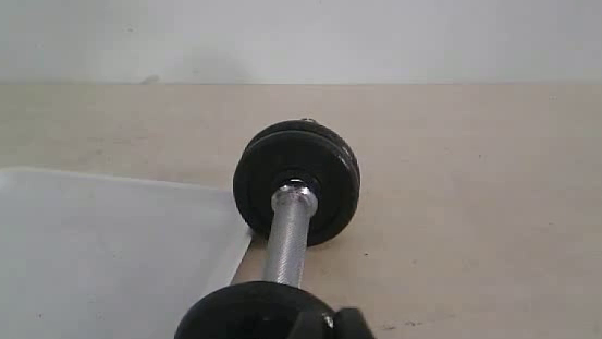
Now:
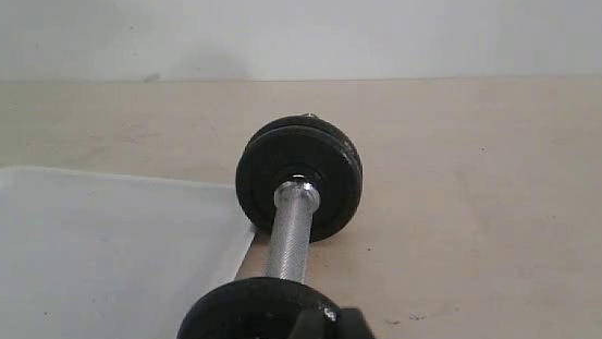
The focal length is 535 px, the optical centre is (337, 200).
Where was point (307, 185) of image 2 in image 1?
[305, 190]
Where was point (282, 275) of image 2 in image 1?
[279, 279]
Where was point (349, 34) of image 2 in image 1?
[348, 39]
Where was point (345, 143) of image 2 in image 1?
[343, 148]
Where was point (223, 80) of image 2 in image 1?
[222, 83]
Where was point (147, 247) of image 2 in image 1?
[144, 250]
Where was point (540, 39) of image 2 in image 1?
[538, 46]
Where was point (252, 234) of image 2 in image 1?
[249, 238]
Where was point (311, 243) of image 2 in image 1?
[309, 247]
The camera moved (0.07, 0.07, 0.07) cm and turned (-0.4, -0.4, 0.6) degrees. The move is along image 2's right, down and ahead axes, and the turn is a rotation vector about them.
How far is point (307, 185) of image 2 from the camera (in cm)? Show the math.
Match in image 1: (305, 190)
Lens distortion: small
Without the rotation = (305, 190) rotated by (0.4, 0.4, -0.6) degrees = (309, 187)
Disparity in x = 309 - 307 = 2 px, too small to triangulate
Depth ≈ 37.7 cm
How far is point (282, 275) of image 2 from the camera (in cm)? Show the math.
Match in image 1: (279, 279)
Lens distortion: small
Without the rotation = (279, 279) rotated by (0.4, 0.4, -0.6) degrees = (284, 276)
Disparity in x = 284 - 282 = 2 px, too small to triangulate
Depth ≈ 30.7 cm
